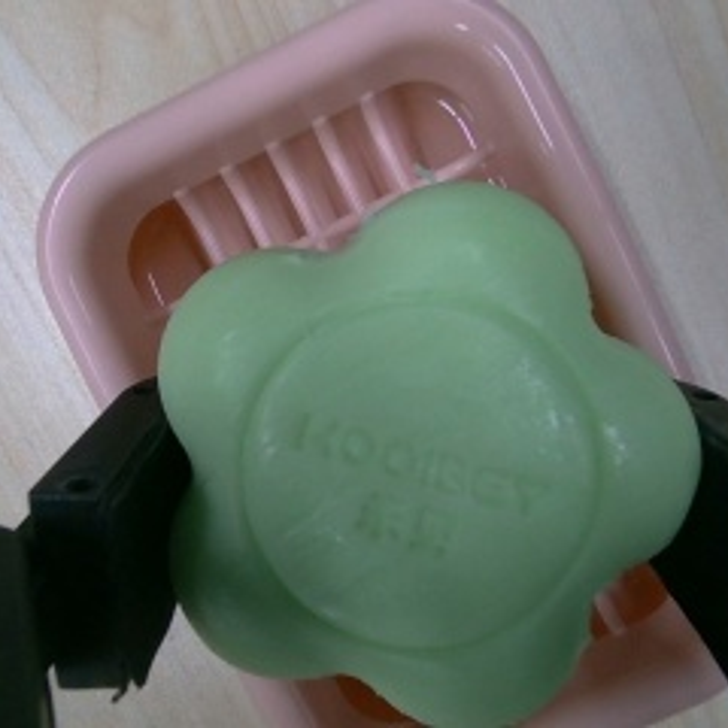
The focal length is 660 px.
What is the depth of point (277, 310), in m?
0.069
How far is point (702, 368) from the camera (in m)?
0.131
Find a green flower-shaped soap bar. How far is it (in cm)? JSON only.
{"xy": [441, 444], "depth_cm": 6.7}
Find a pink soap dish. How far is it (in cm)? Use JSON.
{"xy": [404, 98], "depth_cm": 11.2}
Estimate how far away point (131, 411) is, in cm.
8.1
